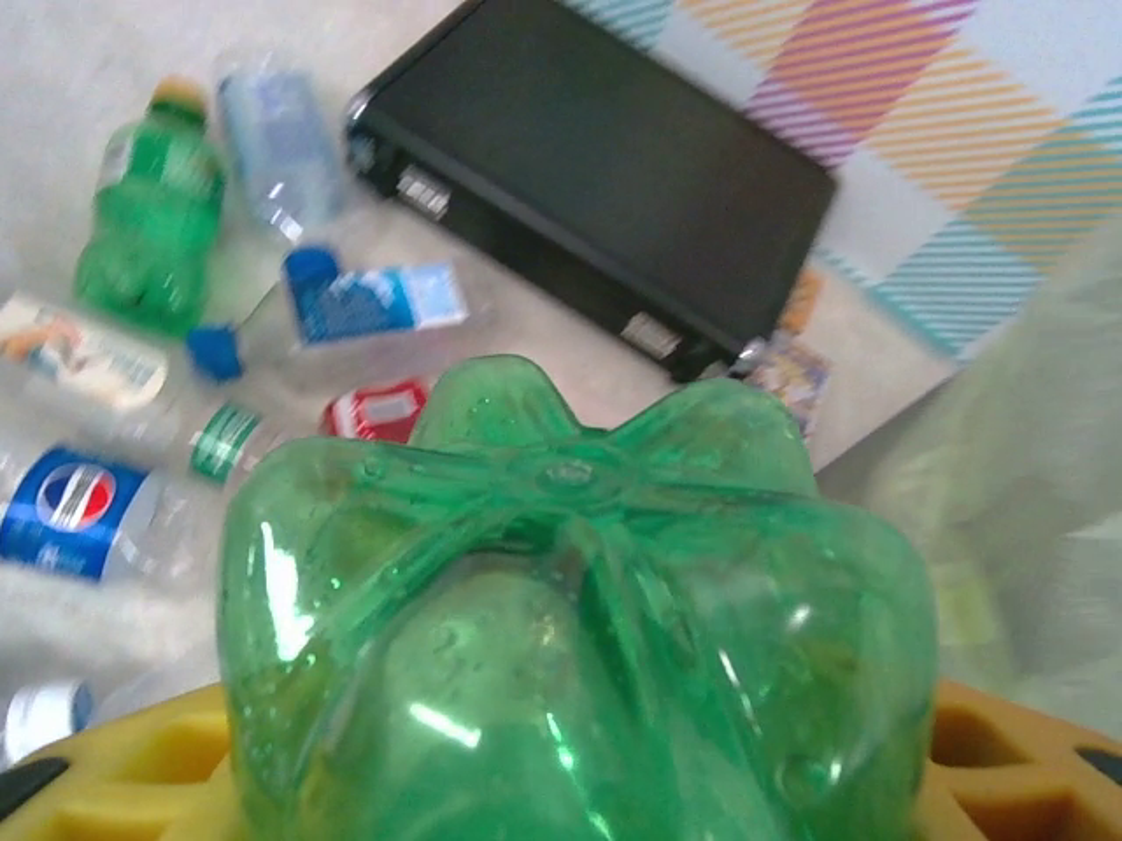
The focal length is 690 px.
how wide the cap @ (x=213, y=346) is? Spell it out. Twenty-two millimetres.
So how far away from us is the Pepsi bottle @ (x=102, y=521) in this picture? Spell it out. Two hundred ninety millimetres.
